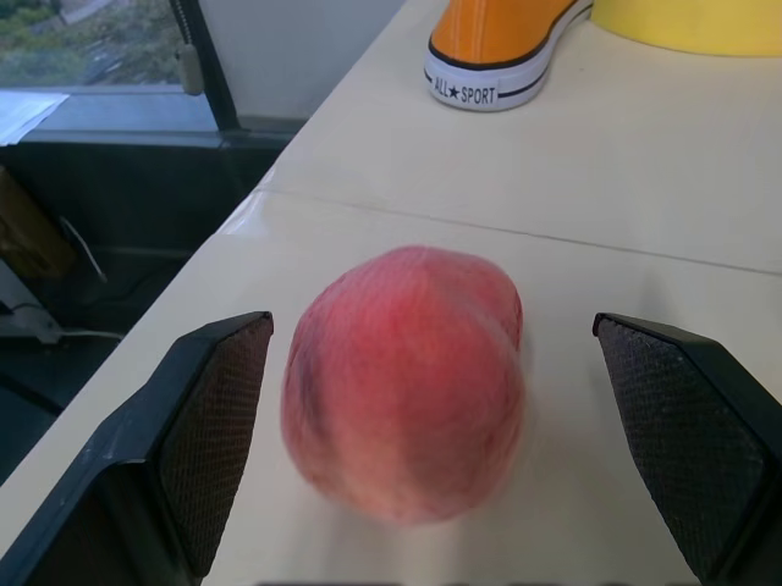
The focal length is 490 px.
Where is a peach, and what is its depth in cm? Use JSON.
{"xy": [403, 393], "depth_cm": 9.4}
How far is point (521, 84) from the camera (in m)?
0.256
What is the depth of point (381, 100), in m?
0.291
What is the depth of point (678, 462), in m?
0.074
